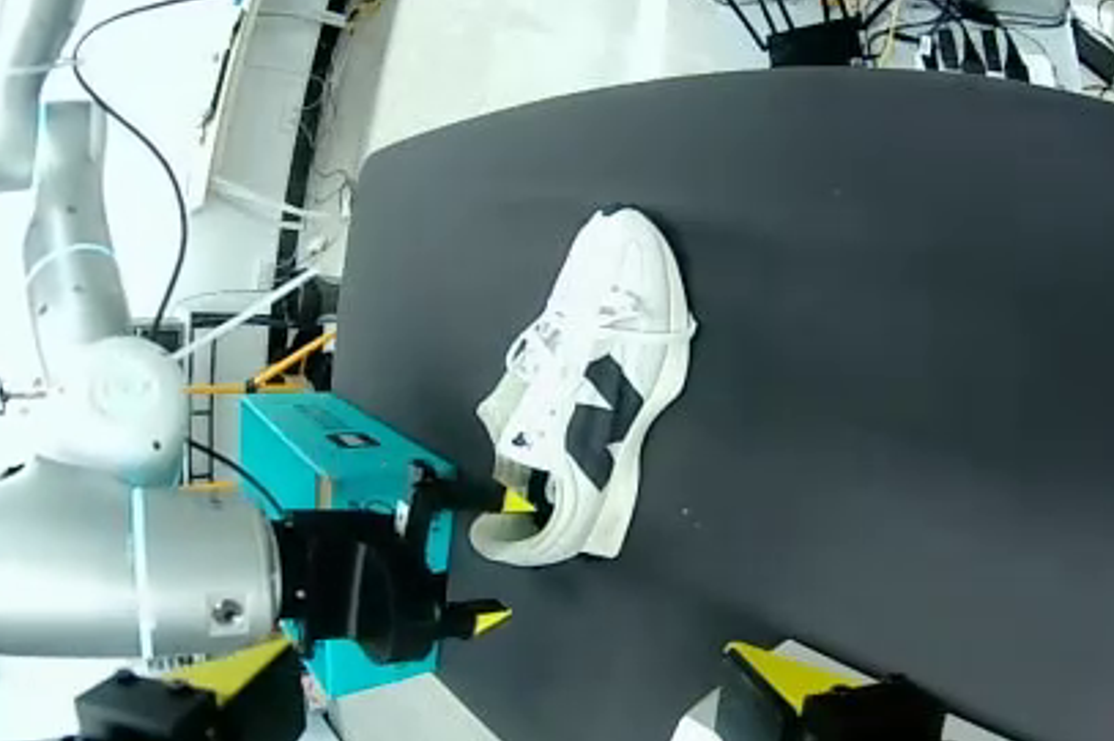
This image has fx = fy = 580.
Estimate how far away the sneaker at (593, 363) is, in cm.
43.7
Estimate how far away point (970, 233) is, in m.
0.24
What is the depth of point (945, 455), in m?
0.27
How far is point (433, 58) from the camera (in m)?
2.04
